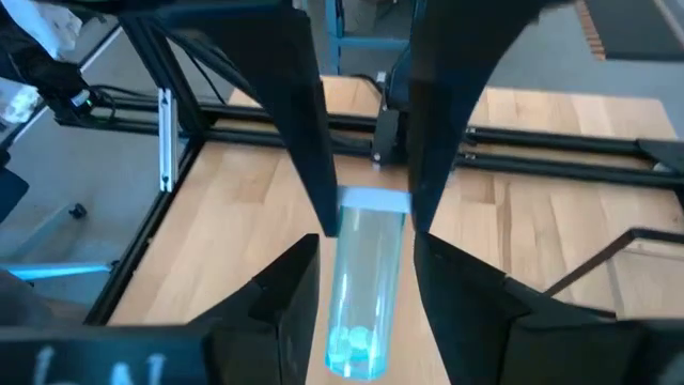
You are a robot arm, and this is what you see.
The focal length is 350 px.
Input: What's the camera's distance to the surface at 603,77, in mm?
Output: 1870 mm
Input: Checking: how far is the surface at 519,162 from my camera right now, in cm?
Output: 51.0 cm
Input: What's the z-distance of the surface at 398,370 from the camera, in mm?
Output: 374 mm
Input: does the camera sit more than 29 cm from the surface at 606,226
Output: yes
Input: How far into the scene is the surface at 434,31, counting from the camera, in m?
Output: 0.084 m
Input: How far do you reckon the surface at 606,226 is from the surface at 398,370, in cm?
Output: 33.7 cm
